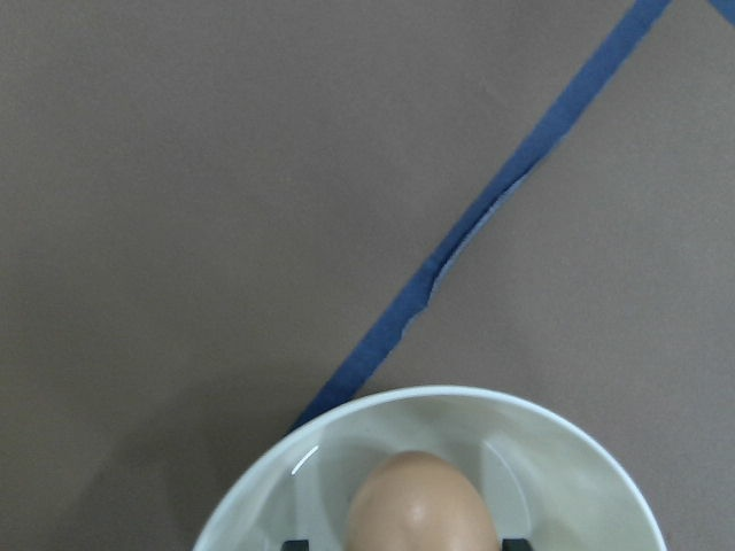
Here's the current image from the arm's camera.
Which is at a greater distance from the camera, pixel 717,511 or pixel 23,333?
Pixel 717,511 is the more distant one.
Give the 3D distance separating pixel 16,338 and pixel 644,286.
19.9 cm
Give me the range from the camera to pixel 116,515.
16.1 cm from the camera.
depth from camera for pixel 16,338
Estimated at 15.7 cm.
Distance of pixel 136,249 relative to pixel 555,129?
Estimated: 13.8 cm.
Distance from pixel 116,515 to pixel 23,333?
Straight line: 6.1 cm.
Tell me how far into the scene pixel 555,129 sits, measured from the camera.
17.6 cm.
